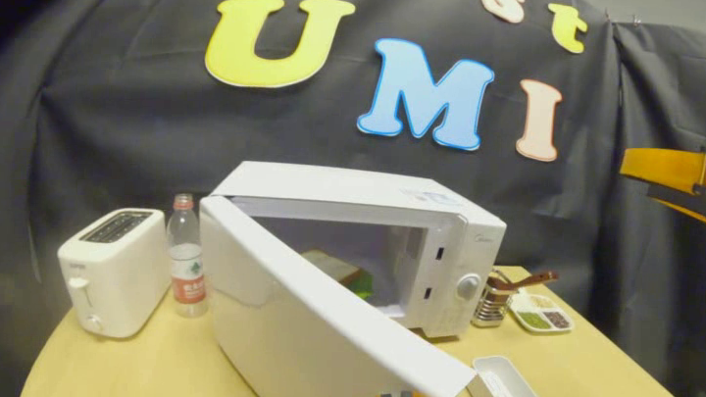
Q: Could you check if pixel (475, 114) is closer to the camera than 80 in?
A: yes
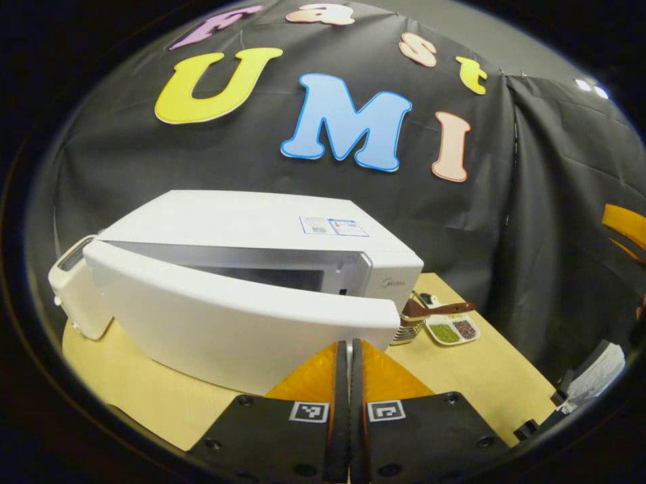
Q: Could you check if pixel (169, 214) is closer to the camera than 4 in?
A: no
